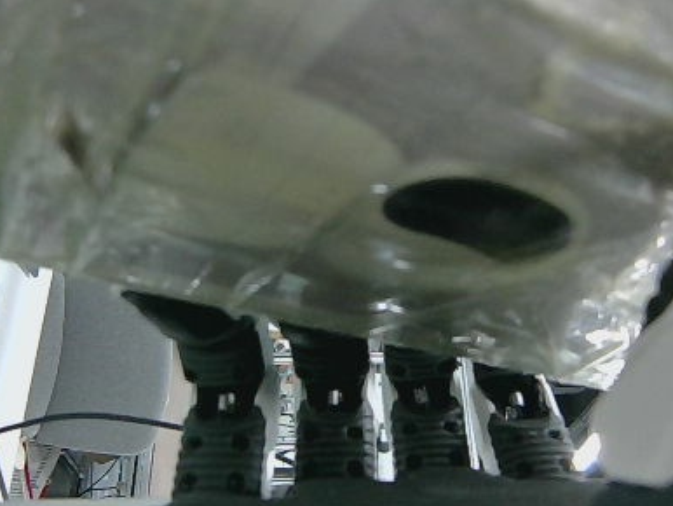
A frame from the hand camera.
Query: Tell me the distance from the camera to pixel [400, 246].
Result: Roughly 6.0 inches from the viewpoint.
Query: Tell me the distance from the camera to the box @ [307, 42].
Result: Roughly 5.0 inches from the viewpoint.
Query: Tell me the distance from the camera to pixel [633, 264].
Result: Roughly 5.5 inches from the viewpoint.
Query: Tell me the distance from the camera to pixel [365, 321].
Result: Roughly 6.0 inches from the viewpoint.
